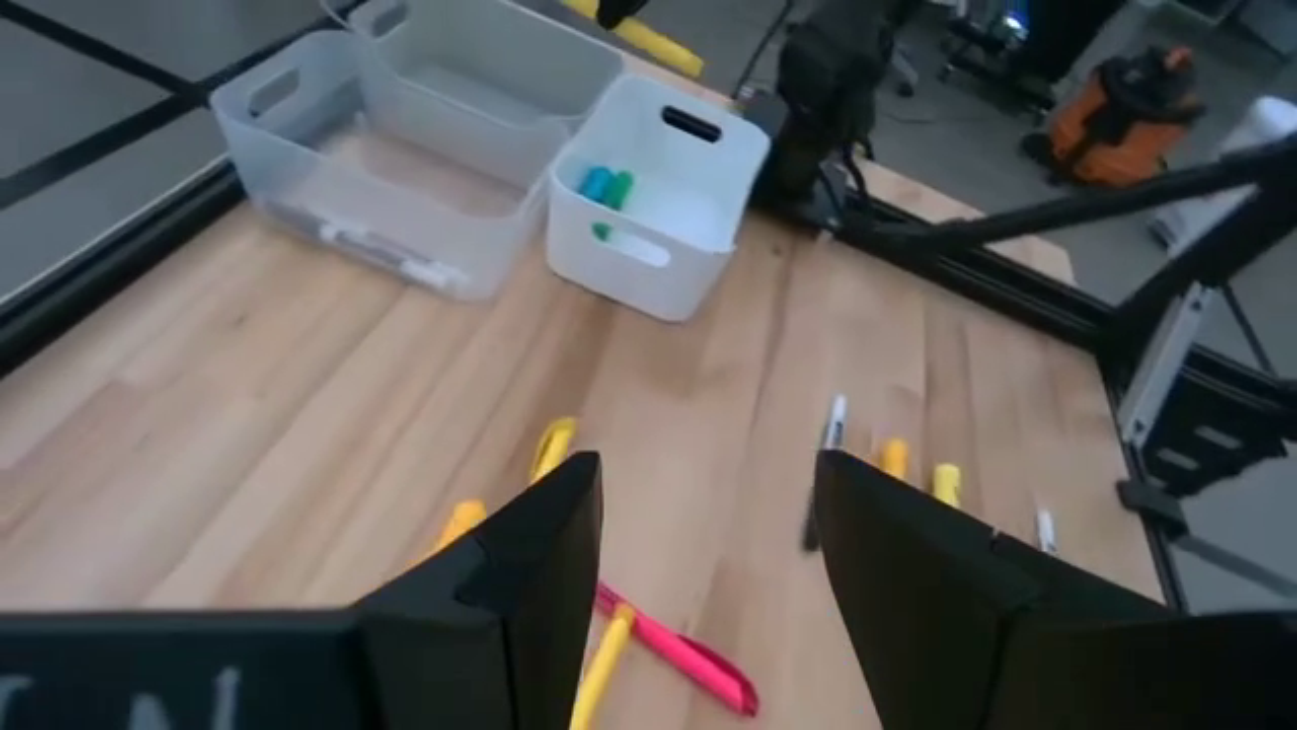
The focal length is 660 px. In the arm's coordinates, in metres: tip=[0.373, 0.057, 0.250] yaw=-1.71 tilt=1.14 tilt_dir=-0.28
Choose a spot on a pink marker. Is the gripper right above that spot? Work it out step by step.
Pink marker: pixel (679, 653)
Spot straight below the gripper: below the picture
Offset right in the picture ≈ 0.076 m
Offset up in the picture ≈ 0.067 m
Picture right, in the arm's axes = (cos(yaw), sin(yaw)) = (cos(-1.71), sin(-1.71)) = (-0.139, -0.990)
Picture up, in the arm's axes = (-sin(yaw), cos(yaw)) = (0.990, -0.139)
Move = offset right × picture right + offset up × picture up = 0.076 × (-0.139, -0.990) + 0.067 × (0.990, -0.139) = (0.056, -0.085) m
Target = tip + move = (0.373, 0.057) + (0.056, -0.085) = (0.429, -0.028) m
Distance to move = √(0.056² + (-0.085)²) = 0.102 m
Lined up (within 0.02 m)? 0.102 ≥ 0.02, so no
